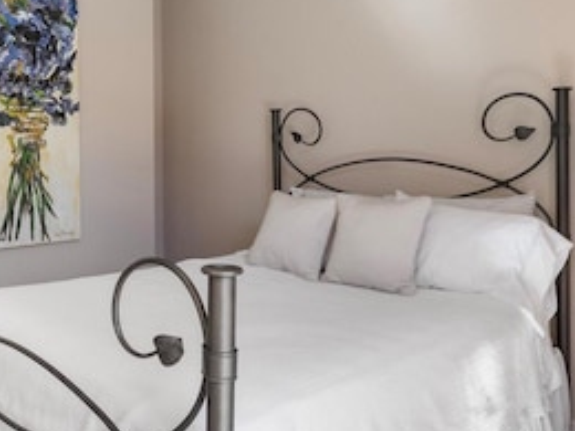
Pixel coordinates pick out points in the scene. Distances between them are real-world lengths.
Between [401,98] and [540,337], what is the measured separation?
130cm

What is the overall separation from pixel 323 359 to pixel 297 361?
0.08 meters

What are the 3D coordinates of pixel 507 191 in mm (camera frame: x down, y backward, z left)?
(-116, -2920, -917)

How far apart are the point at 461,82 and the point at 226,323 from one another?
2.21 metres

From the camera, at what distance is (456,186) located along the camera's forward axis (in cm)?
305

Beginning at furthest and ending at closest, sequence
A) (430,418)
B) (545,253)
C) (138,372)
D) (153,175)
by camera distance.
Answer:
(153,175) > (545,253) > (430,418) > (138,372)

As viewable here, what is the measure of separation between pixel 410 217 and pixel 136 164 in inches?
68.4

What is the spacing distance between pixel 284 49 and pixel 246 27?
332mm

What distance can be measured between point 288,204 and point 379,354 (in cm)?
131

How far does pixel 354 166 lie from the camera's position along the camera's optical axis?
11.0ft

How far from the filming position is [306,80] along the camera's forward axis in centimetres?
353

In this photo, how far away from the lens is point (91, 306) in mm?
1984

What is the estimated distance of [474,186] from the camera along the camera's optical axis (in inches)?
118

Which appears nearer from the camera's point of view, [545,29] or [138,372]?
[138,372]

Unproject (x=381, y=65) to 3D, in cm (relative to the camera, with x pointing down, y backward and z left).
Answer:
(-76, -323, -44)

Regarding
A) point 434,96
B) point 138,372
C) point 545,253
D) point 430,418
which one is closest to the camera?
point 138,372

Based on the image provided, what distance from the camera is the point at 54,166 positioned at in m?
3.16

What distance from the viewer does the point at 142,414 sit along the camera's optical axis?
134 centimetres

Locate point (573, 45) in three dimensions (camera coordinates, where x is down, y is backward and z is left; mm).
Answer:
(-683, -2682, -1103)

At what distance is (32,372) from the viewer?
63.5 inches

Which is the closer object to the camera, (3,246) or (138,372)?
(138,372)

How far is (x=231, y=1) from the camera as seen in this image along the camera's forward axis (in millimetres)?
3835

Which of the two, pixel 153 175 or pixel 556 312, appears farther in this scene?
pixel 153 175
